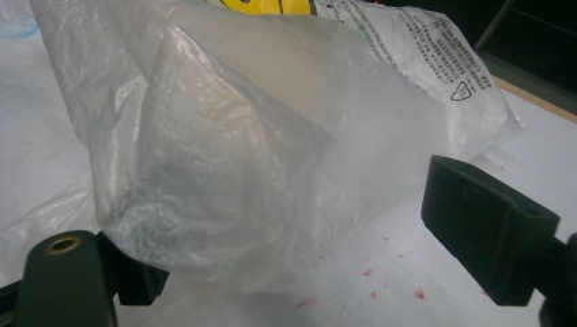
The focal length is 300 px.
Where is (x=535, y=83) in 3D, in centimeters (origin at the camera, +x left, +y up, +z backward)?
(-109.9, 35.7, -129.8)

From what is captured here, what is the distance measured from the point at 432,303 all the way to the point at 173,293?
0.124 m

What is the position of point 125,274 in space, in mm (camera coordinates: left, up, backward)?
(39, -26, -70)

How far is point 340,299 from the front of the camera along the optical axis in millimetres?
140

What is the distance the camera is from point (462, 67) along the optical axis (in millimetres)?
218

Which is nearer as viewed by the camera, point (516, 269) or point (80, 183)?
point (516, 269)

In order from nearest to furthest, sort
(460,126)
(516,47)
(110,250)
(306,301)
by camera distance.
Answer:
(110,250) → (306,301) → (460,126) → (516,47)

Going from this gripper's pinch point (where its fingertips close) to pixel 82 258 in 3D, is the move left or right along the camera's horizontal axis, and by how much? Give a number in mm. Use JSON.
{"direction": "left", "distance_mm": 49}

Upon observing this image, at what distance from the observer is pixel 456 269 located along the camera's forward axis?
0.161 metres

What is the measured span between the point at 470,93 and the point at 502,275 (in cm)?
18.2

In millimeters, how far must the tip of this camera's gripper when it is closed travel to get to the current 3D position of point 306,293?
60

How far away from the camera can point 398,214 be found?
0.178m

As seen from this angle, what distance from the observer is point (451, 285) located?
0.154 metres

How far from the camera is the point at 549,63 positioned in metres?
1.250

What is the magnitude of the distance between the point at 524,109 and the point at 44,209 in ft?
1.402

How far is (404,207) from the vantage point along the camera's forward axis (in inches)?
7.22

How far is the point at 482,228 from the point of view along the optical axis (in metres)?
0.078

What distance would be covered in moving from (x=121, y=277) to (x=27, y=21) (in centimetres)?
29.0

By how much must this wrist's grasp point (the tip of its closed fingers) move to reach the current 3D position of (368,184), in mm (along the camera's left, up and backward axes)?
(-39, -4, -65)

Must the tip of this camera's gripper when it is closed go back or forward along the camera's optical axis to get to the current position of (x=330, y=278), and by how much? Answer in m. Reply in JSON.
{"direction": "forward", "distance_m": 0.033}

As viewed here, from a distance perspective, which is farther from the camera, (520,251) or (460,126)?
(460,126)

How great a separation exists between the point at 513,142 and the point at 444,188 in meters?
0.246

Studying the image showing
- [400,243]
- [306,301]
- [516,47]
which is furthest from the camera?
[516,47]

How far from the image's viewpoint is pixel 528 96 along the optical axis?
406 millimetres

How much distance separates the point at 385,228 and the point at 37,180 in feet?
0.618

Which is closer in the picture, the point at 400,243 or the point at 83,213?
the point at 83,213

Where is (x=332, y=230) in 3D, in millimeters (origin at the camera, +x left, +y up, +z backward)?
(-24, -36, -160)
